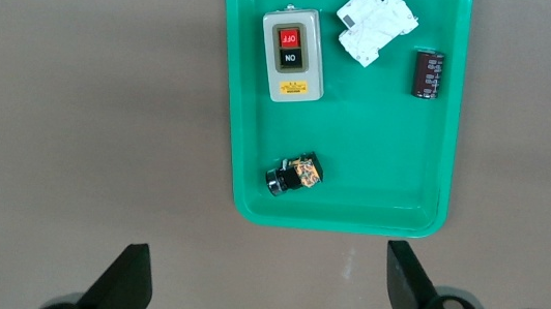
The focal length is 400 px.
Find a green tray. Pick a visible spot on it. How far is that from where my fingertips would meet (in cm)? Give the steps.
Where the fingertips would meet: pixel (271, 250), depth ≈ 16.4 cm
Green tray: pixel (262, 156), depth ≈ 52.1 cm
Forward = object depth - fingertip depth = 52.1 - 16.4 = 35.7 cm
Right of the fingertips ≈ -3.4 cm
Down from the fingertips ≈ 1.3 cm
Straight-line distance = sqrt(forward^2 + right^2 + down^2) = sqrt(35.7^2 + (-3.4)^2 + 1.3^2) = 35.9 cm
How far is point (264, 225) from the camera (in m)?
0.550
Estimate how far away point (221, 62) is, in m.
0.494
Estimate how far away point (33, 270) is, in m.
0.639
